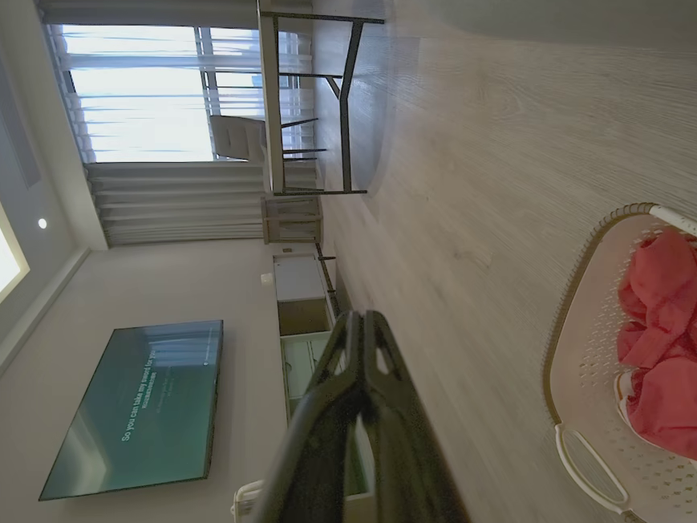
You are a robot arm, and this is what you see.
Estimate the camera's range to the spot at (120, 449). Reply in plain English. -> The spot at (120, 449) sits 2.23 meters from the camera.
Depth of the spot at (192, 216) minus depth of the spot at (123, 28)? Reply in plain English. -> Compared with the spot at (123, 28), the spot at (192, 216) is farther from the lens by 0.81 meters.
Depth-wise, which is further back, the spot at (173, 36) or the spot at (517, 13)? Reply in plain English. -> Comparing the spot at (173, 36) with the spot at (517, 13), the object at greater depth is the spot at (173, 36).
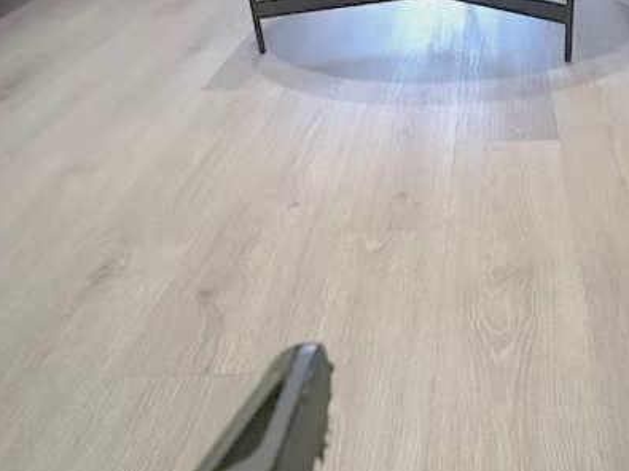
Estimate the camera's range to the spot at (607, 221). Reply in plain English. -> The spot at (607, 221) sits 1.07 meters from the camera.
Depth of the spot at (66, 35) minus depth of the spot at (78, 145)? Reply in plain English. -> Compared with the spot at (78, 145), the spot at (66, 35) is farther from the lens by 0.69 meters.
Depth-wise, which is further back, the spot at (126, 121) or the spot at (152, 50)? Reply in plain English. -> Comparing the spot at (126, 121) with the spot at (152, 50), the object at greater depth is the spot at (152, 50).
